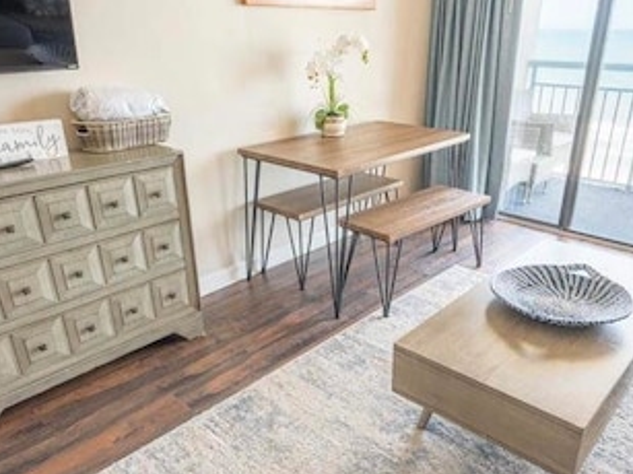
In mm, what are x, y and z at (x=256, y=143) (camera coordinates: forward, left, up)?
(2801, 315, 507)

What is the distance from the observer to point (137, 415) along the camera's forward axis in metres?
1.90

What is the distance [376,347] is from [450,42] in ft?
7.63

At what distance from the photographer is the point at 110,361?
2162 millimetres

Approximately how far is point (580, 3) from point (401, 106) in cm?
127

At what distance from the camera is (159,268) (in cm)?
213

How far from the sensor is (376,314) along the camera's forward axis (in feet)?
8.34

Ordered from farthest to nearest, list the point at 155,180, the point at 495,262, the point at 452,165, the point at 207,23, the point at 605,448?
the point at 452,165, the point at 495,262, the point at 207,23, the point at 155,180, the point at 605,448

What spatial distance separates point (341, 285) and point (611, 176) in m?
2.70

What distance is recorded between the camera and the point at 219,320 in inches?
99.3

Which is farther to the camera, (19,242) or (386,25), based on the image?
(386,25)

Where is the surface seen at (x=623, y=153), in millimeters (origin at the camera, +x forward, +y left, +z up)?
(3802, -2374, 641)

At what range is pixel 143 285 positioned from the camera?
6.91 feet

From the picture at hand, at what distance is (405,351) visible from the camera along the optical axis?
5.13 feet

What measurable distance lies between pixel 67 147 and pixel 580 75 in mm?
3059

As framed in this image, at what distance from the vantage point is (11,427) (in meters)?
1.86

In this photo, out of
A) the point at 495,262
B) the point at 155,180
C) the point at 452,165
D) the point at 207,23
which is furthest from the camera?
the point at 452,165

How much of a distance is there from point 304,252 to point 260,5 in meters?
1.41

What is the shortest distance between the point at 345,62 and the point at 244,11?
2.62 ft

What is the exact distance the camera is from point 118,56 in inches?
86.7

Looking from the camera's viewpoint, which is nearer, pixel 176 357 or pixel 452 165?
pixel 176 357

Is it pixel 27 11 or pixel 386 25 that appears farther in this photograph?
pixel 386 25

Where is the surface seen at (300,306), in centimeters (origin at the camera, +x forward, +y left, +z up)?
(265, 8, -36)
